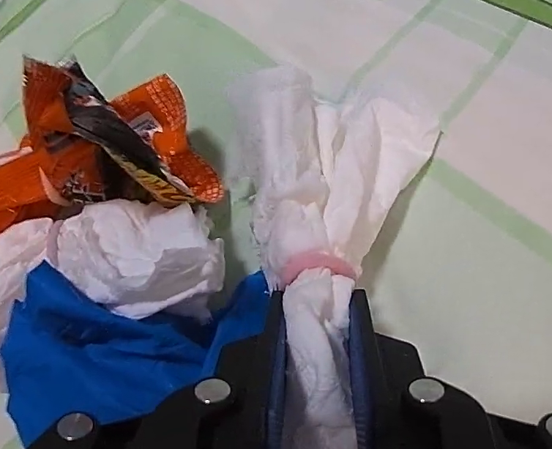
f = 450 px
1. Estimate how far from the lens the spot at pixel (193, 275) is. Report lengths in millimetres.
122 millimetres
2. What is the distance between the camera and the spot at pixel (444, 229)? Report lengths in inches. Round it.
6 inches
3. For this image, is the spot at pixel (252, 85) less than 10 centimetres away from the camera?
no
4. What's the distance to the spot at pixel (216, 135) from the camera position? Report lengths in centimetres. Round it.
18 centimetres
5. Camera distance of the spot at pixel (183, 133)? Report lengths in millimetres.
158 millimetres
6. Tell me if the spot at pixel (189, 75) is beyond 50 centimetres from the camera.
no
